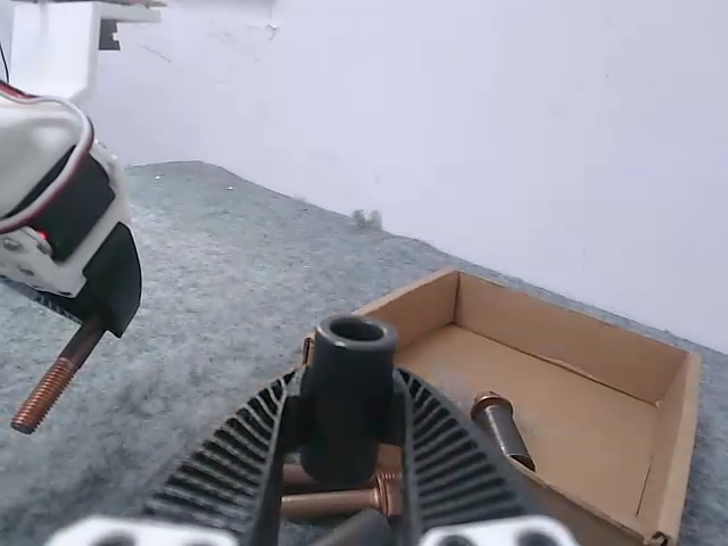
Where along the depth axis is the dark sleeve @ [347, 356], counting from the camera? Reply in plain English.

I'd estimate 4.2 inches.

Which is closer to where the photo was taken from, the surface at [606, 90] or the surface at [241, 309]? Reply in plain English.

The surface at [241, 309], I think.

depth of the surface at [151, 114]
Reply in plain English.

It's roughly 27.5 inches from the lens.

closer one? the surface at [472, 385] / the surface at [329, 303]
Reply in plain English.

That's the surface at [472, 385].

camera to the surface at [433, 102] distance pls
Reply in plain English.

18.5 inches or so.

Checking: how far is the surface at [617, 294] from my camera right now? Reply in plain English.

The surface at [617, 294] sits about 16.6 inches away.

